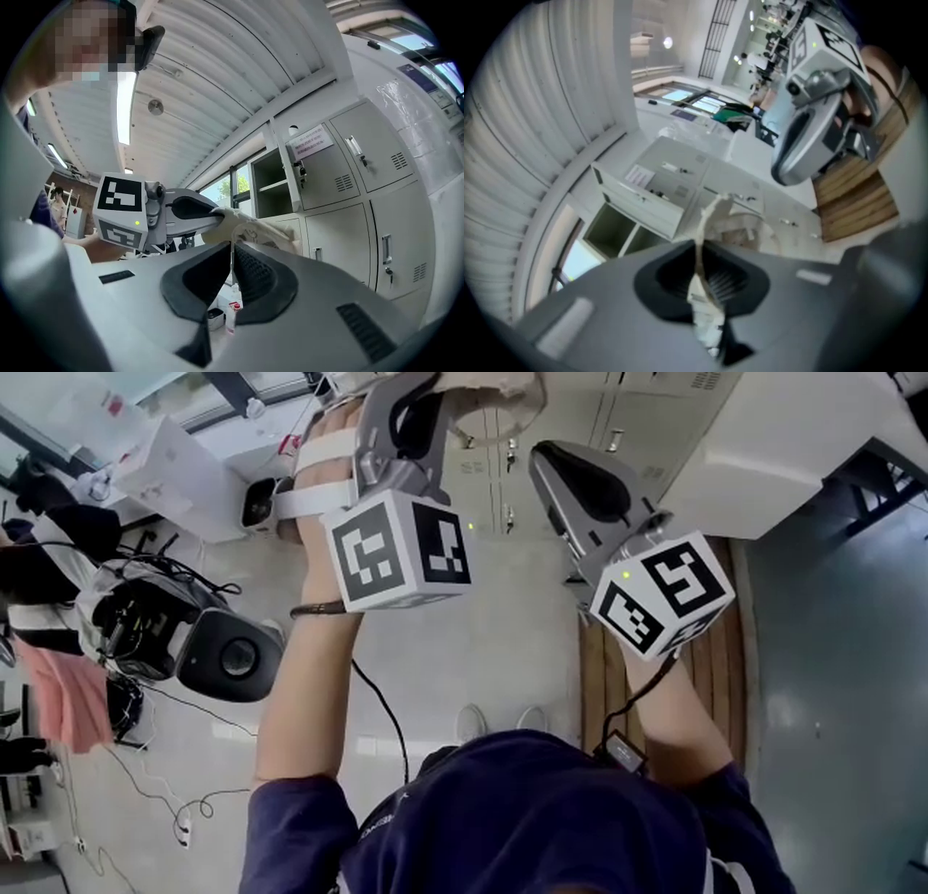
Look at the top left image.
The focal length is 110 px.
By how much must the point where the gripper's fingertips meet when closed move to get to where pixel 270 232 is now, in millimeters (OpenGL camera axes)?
(73, -27, -71)

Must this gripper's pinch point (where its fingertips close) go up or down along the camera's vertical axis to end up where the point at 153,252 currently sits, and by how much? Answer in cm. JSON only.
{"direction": "down", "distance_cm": 4.2}

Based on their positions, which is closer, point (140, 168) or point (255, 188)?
point (255, 188)

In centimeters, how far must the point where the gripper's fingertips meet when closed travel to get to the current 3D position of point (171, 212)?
10.1

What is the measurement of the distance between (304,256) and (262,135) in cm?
153.1

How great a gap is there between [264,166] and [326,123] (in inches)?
20.36

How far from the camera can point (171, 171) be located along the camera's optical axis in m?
2.909

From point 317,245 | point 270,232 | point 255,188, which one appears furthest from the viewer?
point 255,188

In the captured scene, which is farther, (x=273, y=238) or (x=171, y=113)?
(x=171, y=113)

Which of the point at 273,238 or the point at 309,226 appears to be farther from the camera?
the point at 309,226

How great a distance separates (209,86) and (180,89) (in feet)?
1.259

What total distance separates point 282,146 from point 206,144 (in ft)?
6.387

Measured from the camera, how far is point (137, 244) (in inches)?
4.07

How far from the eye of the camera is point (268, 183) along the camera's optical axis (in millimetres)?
916

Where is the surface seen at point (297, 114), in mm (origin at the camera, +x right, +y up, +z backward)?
(767, 837, -1040)

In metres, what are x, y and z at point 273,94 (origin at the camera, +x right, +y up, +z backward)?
(0.561, 1.230, -1.180)

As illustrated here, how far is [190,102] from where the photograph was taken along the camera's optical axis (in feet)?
4.110

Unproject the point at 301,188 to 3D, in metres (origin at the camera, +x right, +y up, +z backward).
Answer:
(0.344, -0.010, -0.488)

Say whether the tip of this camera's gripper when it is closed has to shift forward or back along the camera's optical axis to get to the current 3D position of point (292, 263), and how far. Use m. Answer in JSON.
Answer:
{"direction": "back", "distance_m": 0.047}

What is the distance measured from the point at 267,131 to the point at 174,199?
4.959 ft

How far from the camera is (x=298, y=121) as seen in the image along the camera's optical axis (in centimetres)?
101.2

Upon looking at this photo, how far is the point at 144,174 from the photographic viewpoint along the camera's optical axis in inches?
113.98

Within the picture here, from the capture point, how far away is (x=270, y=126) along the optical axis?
1.338 metres

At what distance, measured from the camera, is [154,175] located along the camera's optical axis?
3.023 metres

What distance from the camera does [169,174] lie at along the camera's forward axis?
3.060 m

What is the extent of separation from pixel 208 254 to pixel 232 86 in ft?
5.432

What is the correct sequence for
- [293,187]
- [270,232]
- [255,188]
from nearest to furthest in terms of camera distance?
[270,232] < [293,187] < [255,188]
